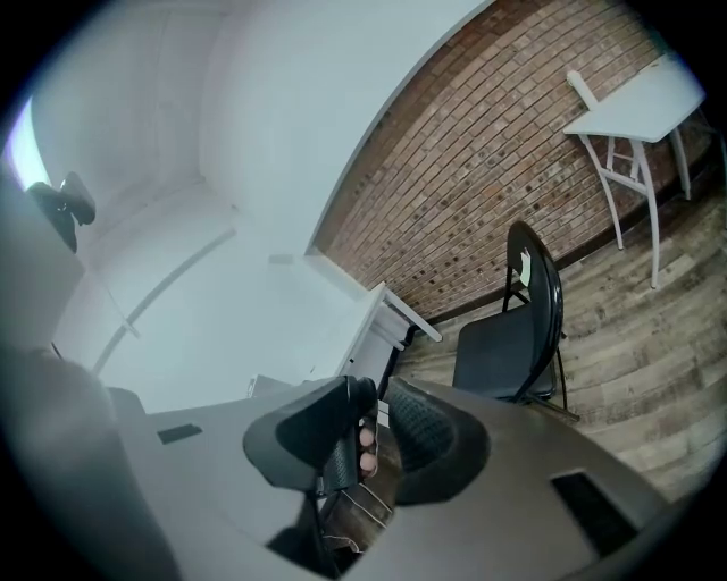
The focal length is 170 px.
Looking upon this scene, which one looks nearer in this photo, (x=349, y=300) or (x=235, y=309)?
(x=235, y=309)

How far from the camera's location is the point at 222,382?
89.0 cm

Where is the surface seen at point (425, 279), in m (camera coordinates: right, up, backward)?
(0.454, 0.104, -1.295)

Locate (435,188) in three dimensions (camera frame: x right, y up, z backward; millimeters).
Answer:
(380, 580, -829)

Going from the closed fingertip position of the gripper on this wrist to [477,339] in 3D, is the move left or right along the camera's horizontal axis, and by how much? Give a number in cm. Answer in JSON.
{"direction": "right", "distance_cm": 48.3}

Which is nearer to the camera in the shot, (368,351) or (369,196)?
(369,196)

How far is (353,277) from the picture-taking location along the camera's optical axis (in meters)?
1.617

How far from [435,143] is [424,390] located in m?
1.045

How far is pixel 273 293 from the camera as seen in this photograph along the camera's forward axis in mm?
1290

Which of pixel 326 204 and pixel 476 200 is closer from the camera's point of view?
pixel 476 200

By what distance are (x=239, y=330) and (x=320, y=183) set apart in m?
1.171

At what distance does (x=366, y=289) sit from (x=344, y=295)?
23.7 centimetres

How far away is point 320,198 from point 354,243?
17.60 inches

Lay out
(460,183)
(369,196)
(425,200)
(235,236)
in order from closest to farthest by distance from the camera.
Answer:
(460,183), (425,200), (369,196), (235,236)

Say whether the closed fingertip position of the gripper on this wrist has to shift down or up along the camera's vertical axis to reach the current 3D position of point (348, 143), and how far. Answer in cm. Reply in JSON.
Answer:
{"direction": "up", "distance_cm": 82.0}

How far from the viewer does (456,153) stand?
65.9 centimetres

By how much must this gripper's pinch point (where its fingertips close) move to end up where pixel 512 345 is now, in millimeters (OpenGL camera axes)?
(544, -141, -398)

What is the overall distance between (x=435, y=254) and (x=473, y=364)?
0.759 meters

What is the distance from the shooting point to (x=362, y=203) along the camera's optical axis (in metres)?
1.070

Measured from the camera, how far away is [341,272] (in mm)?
1599

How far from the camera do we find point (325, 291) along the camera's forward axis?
148.7 cm

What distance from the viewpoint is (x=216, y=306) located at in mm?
1045

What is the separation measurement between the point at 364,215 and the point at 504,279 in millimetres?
1077

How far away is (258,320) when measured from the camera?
1.171 metres

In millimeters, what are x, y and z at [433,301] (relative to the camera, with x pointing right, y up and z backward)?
(565, -71, -1409)

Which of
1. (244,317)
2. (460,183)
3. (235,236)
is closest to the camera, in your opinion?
(460,183)

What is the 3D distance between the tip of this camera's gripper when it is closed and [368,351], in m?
1.547
